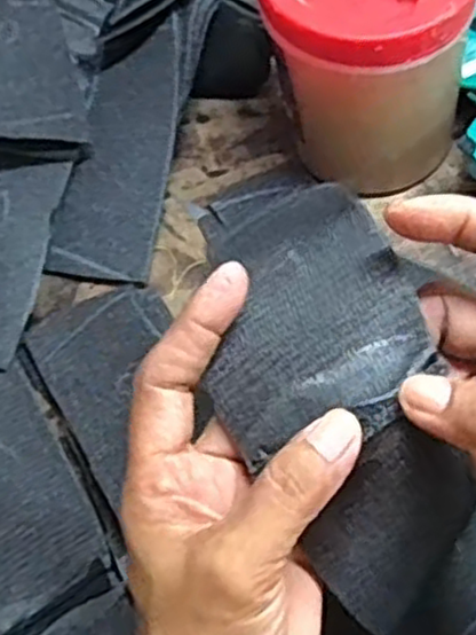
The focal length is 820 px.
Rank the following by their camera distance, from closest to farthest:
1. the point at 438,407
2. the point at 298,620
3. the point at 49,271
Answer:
the point at 438,407
the point at 298,620
the point at 49,271

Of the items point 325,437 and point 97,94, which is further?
point 97,94

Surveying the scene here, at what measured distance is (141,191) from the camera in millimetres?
538

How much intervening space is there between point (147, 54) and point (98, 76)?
0.043 m

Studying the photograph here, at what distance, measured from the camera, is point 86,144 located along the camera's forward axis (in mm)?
550

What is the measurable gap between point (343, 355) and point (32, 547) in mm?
253

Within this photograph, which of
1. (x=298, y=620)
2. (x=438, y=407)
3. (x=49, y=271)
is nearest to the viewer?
(x=438, y=407)

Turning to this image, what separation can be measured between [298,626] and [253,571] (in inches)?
2.19

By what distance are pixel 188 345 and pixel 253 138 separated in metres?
0.348

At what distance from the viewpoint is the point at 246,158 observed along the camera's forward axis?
1.879ft

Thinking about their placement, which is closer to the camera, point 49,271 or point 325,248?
point 325,248

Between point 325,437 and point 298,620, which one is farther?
point 298,620

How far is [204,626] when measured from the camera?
231mm

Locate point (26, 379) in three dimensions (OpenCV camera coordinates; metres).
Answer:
(-0.122, 0.038, 0.498)

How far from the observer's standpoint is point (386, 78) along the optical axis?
448 mm

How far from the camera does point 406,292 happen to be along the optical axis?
0.870ft

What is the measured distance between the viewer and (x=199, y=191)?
0.563m

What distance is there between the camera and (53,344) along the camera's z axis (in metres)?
0.499

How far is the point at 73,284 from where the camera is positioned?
0.539m

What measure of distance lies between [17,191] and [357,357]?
1.117ft

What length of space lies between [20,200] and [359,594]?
35.3 cm

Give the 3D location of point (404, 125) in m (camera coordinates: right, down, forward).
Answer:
(0.100, -0.114, 0.489)

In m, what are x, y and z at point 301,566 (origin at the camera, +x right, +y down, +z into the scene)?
(0.022, 0.087, 0.280)
